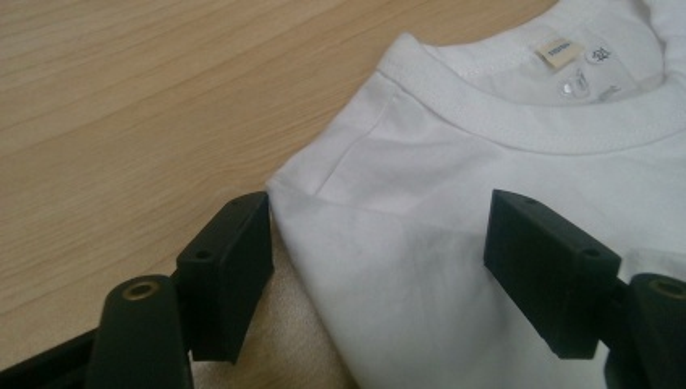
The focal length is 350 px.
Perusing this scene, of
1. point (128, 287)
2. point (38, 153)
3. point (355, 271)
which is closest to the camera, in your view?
point (128, 287)

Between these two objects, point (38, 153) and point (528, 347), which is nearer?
point (528, 347)

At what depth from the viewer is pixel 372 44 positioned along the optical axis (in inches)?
5.82

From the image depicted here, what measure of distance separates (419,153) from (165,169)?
0.288ft

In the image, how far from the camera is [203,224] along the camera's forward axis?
11.0cm

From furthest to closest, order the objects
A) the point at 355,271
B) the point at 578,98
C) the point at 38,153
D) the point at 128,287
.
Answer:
1. the point at 578,98
2. the point at 38,153
3. the point at 355,271
4. the point at 128,287

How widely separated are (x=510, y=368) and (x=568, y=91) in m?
0.111

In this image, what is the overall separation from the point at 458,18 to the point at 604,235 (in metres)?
0.108

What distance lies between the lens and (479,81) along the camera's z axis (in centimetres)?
14.2

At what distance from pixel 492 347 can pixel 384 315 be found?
0.032 m

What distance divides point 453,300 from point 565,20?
5.65 inches

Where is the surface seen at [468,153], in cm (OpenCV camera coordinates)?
(4.5, -1.5, 12.6)

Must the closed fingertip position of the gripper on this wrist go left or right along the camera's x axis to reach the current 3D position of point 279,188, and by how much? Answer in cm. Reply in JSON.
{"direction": "left", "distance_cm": 2.9}

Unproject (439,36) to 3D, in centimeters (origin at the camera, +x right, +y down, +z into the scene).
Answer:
(4.2, -6.9, 15.2)

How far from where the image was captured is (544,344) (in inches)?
3.63

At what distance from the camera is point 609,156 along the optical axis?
129mm

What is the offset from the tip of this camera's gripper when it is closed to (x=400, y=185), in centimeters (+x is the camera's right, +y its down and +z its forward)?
(1.0, -1.1, 0.6)

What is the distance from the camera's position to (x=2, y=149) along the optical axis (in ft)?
0.388

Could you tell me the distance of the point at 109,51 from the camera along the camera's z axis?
139 millimetres

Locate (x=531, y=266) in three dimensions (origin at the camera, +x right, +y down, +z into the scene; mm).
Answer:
(41, 16, 77)

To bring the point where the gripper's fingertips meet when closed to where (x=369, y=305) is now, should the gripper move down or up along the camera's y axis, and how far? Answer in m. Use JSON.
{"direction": "down", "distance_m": 0.023}

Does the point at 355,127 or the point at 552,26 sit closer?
the point at 355,127

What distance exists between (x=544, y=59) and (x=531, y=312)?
0.119 meters

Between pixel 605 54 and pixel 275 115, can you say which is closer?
pixel 275 115

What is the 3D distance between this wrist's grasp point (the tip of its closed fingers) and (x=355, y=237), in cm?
2.2

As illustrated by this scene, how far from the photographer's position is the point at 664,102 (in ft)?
0.463

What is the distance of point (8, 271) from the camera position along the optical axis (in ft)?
0.333
